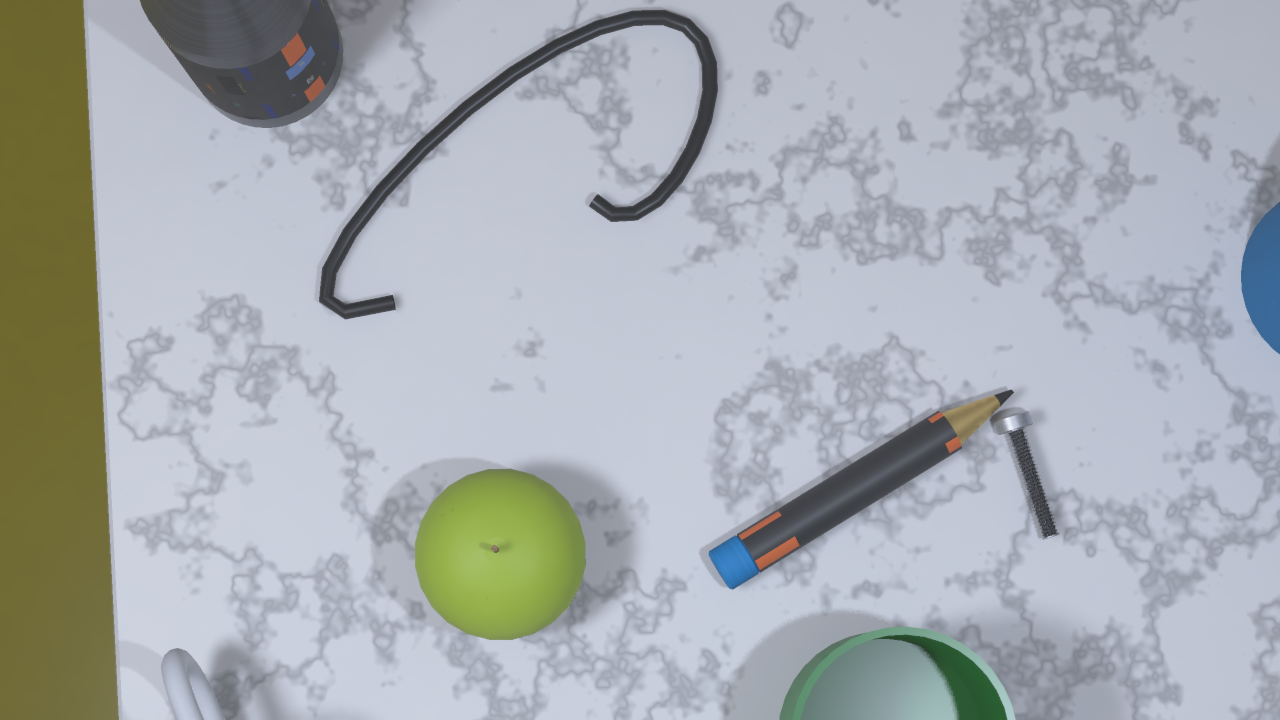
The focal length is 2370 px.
Q: Verify: point 81,34 has smaller depth from the camera than the marker at 850,491.
A: nope
Q: Tell me the distance from the viewpoint to the bolt at 1027,467. (Unit: inches) Round it.
A: 38
Q: From this vantage point, how far off is point 385,294 (inches)? Round it.
A: 39
Q: How far from the camera would you say point 304,26 is (inches)? Round it.
A: 36
Q: Find the distance between the marker at 850,491 and the bolt at 1027,467. (Unit: inches) Round it.
A: 3
Q: What's the distance to point 957,447 from the camera position (inches)? Round it.
A: 38
Q: What's the depth of point 503,631 in this frame (inches)? Round it.
A: 37
Q: i need the depth for point 1267,277
(Unit: inches) Round it.
A: 38
